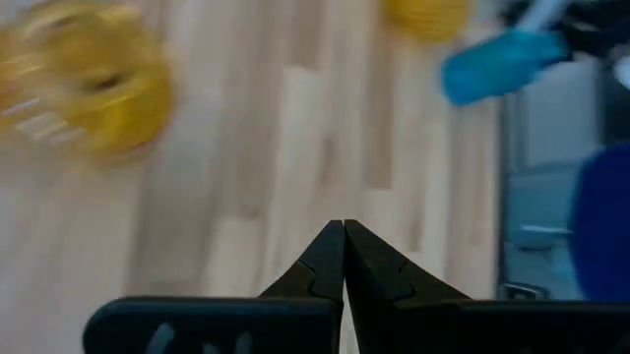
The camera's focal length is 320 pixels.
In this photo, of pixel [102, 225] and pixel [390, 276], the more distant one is pixel [102, 225].
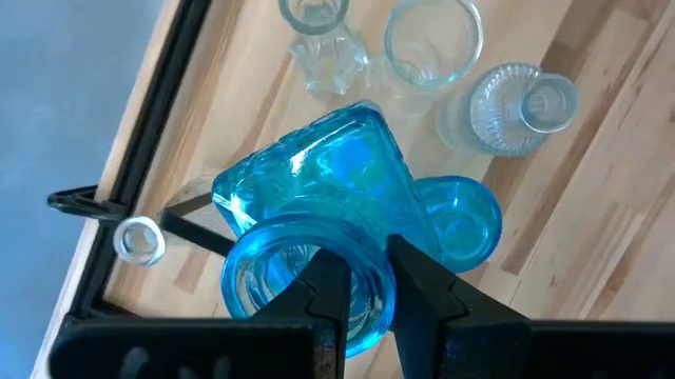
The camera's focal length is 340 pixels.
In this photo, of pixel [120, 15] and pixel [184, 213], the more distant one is pixel [120, 15].
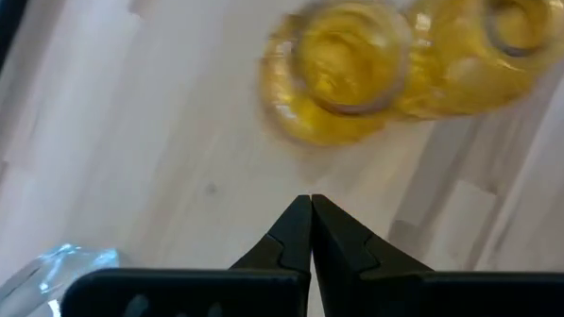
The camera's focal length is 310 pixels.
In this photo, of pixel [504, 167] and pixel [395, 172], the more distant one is pixel [504, 167].
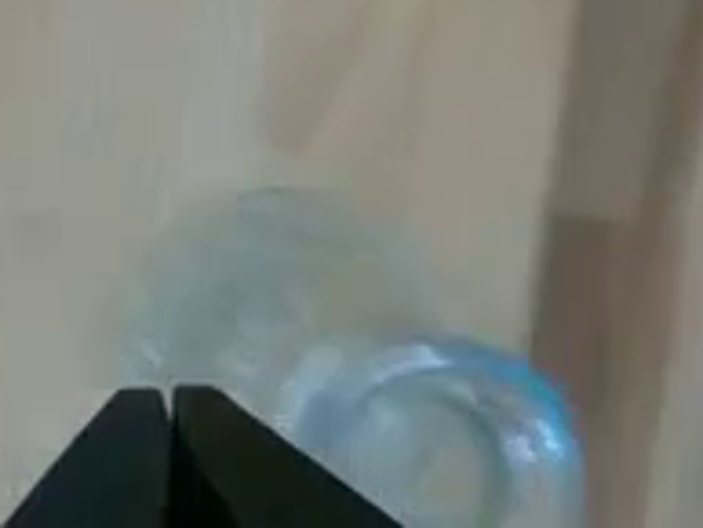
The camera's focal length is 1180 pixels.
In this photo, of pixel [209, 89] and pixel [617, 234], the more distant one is pixel [617, 234].
